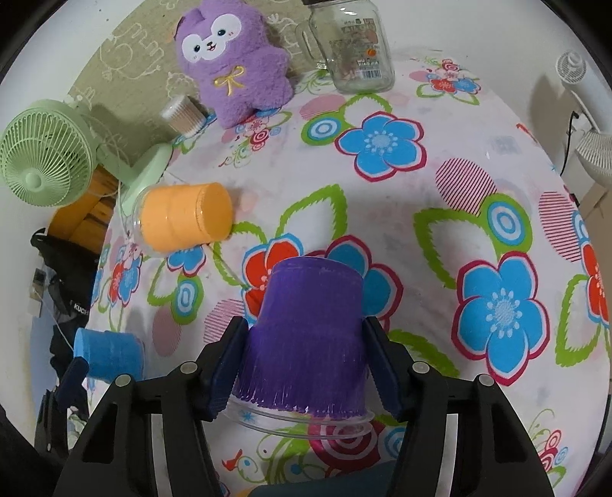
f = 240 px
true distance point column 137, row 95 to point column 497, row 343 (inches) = 23.5
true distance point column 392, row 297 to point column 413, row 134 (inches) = 6.0
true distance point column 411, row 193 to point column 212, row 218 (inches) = 6.3
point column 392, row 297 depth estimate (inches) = 5.6
